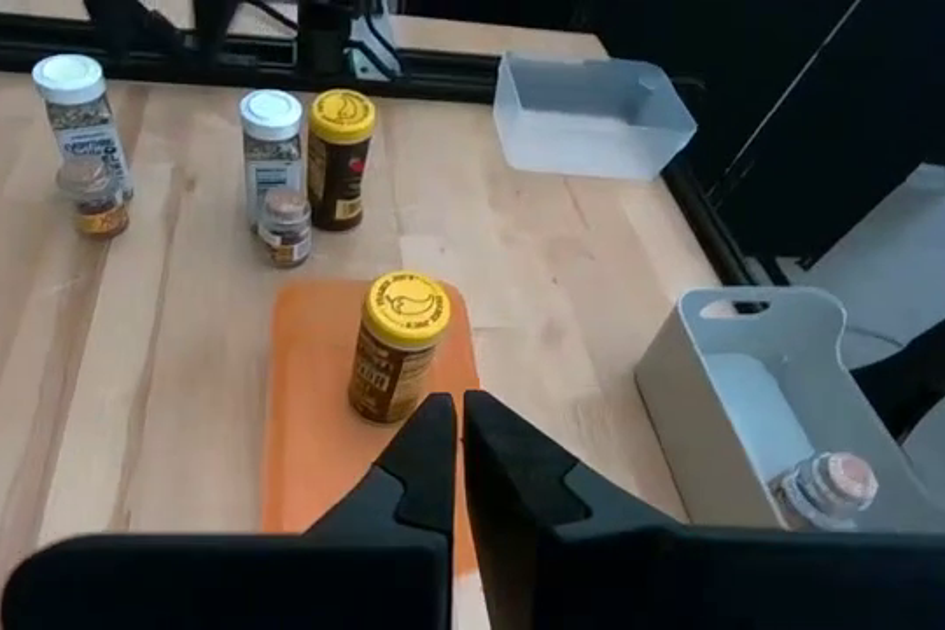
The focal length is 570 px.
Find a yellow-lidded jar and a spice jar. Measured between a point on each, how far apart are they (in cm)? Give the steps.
Yellow-lidded jar: at (343, 111), depth ≈ 41.6 cm
Spice jar: at (405, 314), depth ≈ 31.1 cm
Gap in the image plane ≈ 15.6 cm
Depth gap = 41.6 - 31.1 = 10.5 cm
Distance = √(gap in the image plane² + depth gap²) = √(15.6² + 10.5²) = 18.8 cm
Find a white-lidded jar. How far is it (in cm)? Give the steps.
Location: (268, 105)
Opposite edges: (245, 159), (301, 159)
Size in pixels = 301 - 245 = 56 px
Physical size ≈ 4.1 cm
Distance from the camera = focal length · physical size / size in pixels = 570 · 4.1 / 56 = 41.7 cm
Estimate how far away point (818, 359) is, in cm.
42.5
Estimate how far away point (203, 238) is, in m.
0.464
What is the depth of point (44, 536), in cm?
31.7
